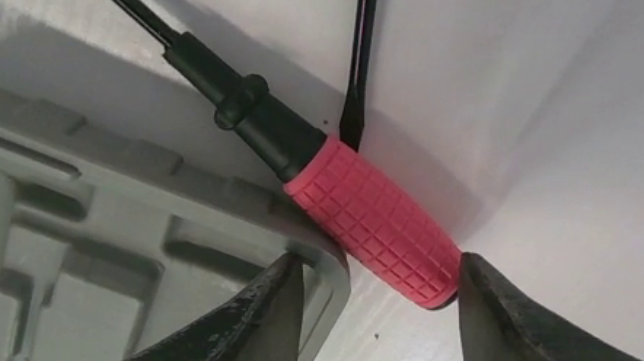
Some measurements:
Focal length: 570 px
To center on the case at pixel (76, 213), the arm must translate left.
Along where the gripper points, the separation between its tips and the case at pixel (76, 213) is 1.8 cm.
